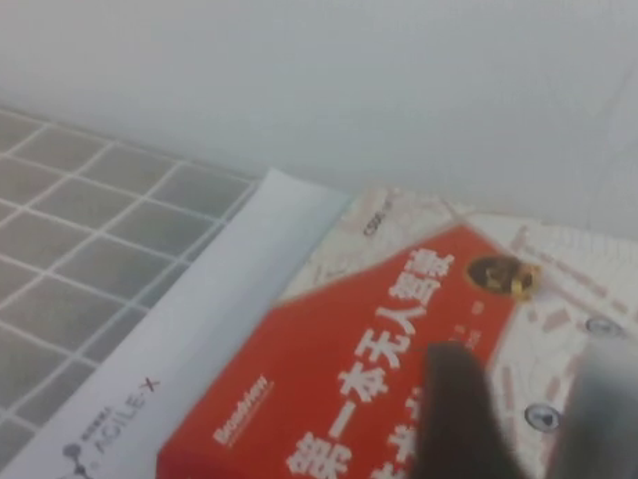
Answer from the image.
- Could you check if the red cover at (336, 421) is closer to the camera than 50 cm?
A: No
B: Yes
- B
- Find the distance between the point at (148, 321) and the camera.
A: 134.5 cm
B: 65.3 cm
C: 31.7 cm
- C
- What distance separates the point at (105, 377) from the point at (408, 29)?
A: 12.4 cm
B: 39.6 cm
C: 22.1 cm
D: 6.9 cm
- C
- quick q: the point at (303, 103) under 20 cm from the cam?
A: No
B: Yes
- A
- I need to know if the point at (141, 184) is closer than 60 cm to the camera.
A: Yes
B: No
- A
